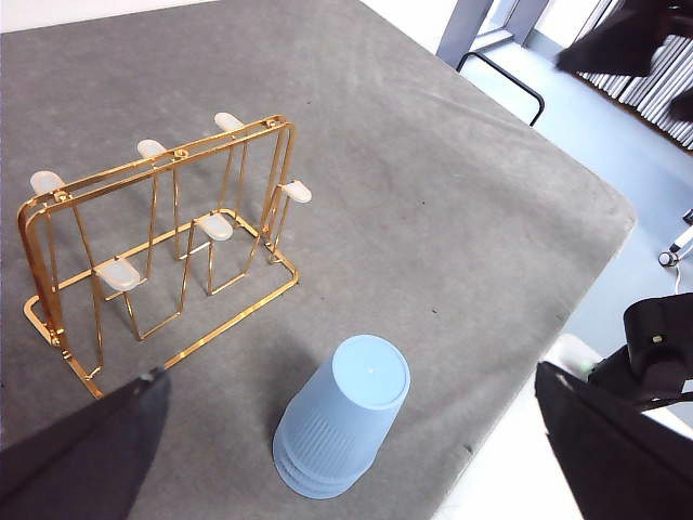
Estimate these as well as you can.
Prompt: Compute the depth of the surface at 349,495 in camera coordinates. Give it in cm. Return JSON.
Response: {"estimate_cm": 42.7}

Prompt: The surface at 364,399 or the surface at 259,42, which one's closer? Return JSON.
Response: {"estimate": "surface at 364,399"}

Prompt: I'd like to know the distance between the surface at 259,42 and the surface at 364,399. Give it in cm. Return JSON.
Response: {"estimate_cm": 71.5}

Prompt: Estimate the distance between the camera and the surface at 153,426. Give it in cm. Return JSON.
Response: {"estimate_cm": 11.3}

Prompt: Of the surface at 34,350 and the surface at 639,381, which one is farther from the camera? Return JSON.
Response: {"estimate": "surface at 639,381"}

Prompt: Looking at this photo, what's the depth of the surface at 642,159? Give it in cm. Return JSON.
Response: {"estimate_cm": 312.2}

